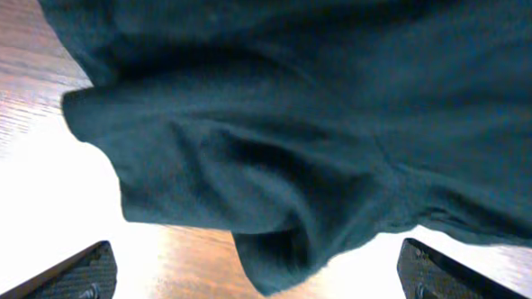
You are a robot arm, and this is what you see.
<question>Does the TCP fall short of the dark garment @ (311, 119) after 2.1 centimetres along its heading?
A: Yes B: No</question>
<answer>A</answer>
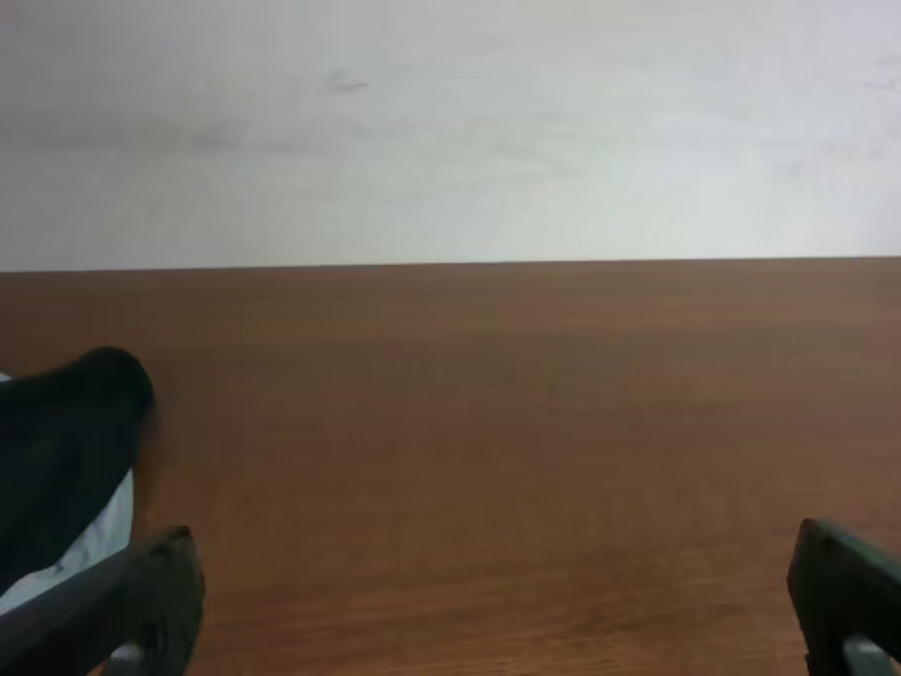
<question>Does the TCP fall short of the dark garment @ (14, 472) after 20 centimetres along its heading?
A: No B: Yes</question>
<answer>A</answer>
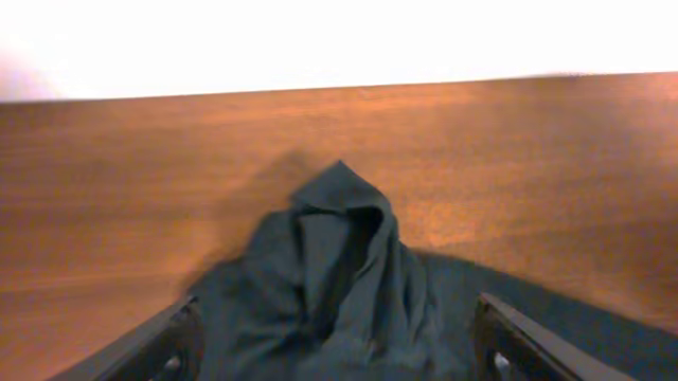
<question>Does the TCP fall short of the dark garment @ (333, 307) after 5 centimetres along its heading?
A: Yes B: No</question>
<answer>A</answer>
